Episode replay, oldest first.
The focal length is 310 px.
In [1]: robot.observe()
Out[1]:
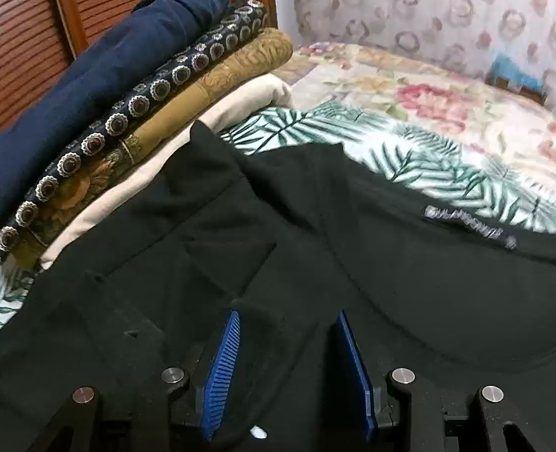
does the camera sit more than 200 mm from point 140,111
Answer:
Yep
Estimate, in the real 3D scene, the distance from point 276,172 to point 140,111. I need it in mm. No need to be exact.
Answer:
About 180 mm
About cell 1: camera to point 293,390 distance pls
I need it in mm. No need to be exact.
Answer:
About 130 mm
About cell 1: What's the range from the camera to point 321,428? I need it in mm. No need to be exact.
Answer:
About 114 mm
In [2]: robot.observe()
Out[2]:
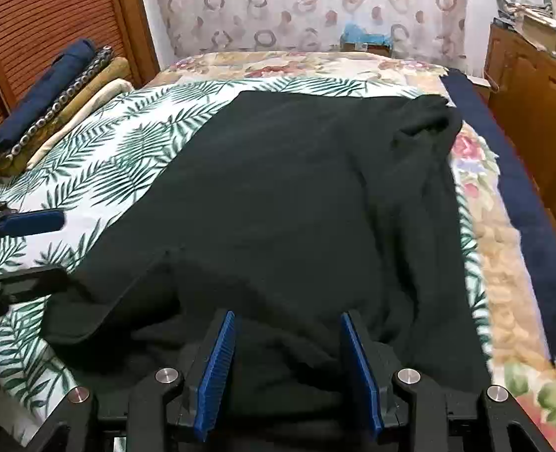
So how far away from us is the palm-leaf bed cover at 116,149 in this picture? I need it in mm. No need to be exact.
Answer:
About 328 mm
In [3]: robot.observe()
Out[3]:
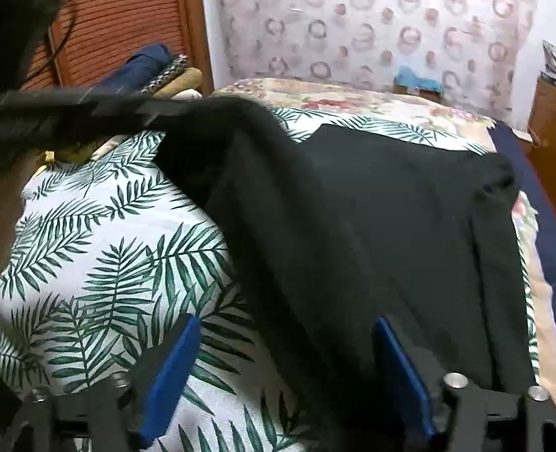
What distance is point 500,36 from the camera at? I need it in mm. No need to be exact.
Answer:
About 1260 mm
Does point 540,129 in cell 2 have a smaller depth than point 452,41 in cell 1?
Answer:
Yep
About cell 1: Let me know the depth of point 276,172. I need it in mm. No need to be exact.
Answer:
About 253 mm
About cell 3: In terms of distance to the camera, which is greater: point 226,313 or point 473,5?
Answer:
Point 473,5
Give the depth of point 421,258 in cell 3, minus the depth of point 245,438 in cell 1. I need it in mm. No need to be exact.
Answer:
78 mm
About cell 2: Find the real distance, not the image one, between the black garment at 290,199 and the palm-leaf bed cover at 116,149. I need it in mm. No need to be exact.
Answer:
About 246 mm
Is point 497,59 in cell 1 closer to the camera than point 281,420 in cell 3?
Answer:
Nope
